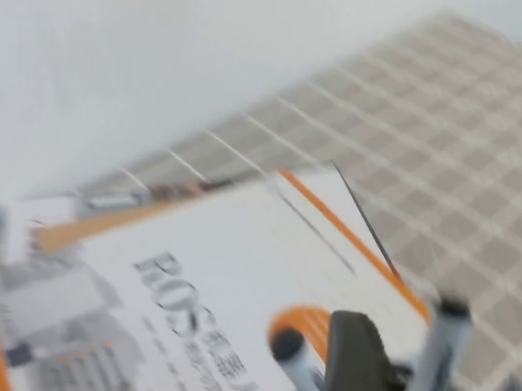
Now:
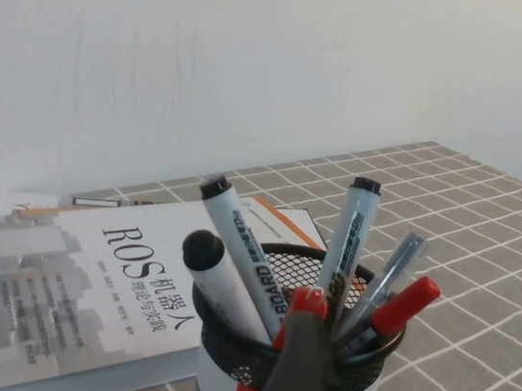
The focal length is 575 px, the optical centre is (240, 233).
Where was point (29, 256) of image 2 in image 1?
[69, 322]
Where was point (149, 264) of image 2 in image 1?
[194, 311]
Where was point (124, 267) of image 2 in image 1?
[170, 321]
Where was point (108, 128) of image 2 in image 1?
[106, 109]
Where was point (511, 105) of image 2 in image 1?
out of view
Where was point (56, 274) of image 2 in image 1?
[105, 346]
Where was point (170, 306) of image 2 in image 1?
[230, 373]
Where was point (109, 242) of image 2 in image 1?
[144, 281]
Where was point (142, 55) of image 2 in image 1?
[130, 19]
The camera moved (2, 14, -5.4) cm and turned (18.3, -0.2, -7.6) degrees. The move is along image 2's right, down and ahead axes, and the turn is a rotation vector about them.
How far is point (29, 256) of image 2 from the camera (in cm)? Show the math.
Match in image 1: (69, 322)
Lens distortion: small
Without the rotation = (69, 322) rotated by (-18.3, 0.2, 7.6) degrees = (29, 499)
Shift in y = 499 - 256 = 243 px
Pixels from centre = 499 - 233 = 266 px
Depth = (focal length · move down - pixels from centre · move ahead) / shift = (575 · 14 - 266 · (-5.4)) / 243 = (8050 - (-1436.4)) / 243 = 9486.4 / 243 = 39.0 cm
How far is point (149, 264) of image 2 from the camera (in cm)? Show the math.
Match in image 1: (194, 311)
Lens distortion: small
Without the rotation = (194, 311) rotated by (-18.3, 0.2, 7.6) degrees = (168, 505)
Shift in y = 505 - 264 = 241 px
Pixels from centre = 505 - 233 = 272 px
Depth = (focal length · move down - pixels from centre · move ahead) / shift = (575 · 14 - 272 · (-5.4)) / 241 = (8050 - (-1468.8)) / 241 = 9518.8 / 241 = 39.5 cm
